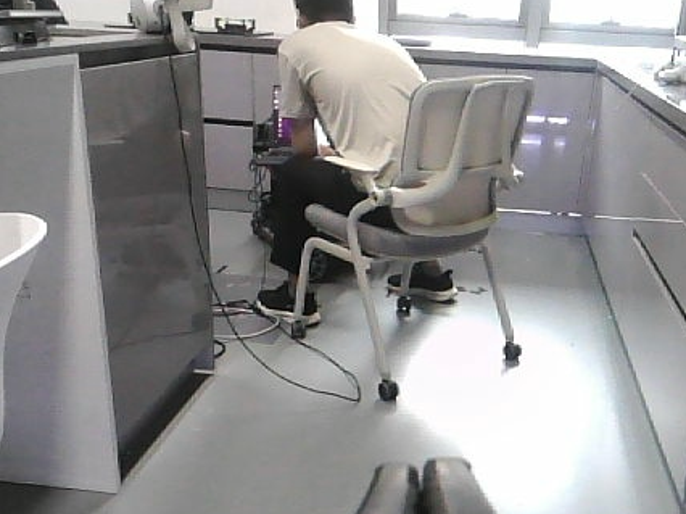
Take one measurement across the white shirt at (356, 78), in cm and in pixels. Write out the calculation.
True size ≈ 31.9 cm
Opposite edges: (323, 130), (384, 37)
Apparent size = sqrt((384 - 323)^2 + (130 - 37)^2) = 111 px
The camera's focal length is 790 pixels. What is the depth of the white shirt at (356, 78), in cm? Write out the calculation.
Depth = focal length * true size / apparent size = 790 * 31.9 / 111 = 227.0 cm
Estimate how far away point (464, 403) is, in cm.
218.1
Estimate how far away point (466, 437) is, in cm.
200.6
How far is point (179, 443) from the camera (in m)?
1.92
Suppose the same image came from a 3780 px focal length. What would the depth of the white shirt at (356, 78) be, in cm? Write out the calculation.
Depth = focal length * true size / apparent size = 3780 * 31.9 / 111 = 1086.3 cm
